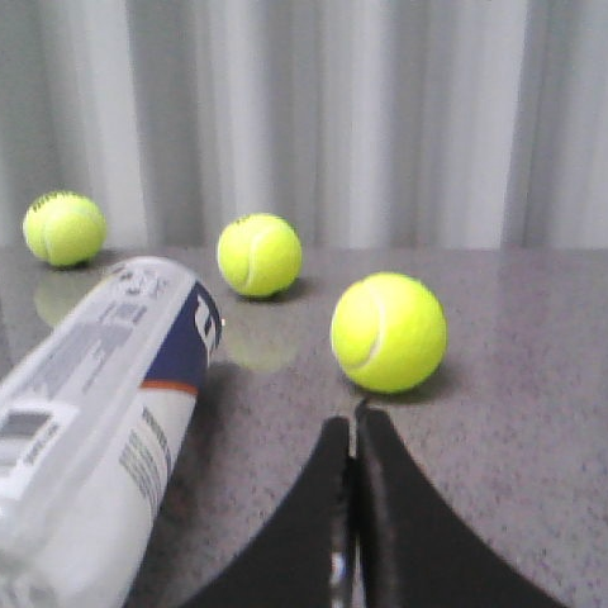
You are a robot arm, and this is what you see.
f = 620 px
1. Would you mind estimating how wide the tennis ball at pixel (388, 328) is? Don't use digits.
Seven centimetres
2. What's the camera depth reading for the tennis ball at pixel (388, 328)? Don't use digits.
Thirty-three centimetres
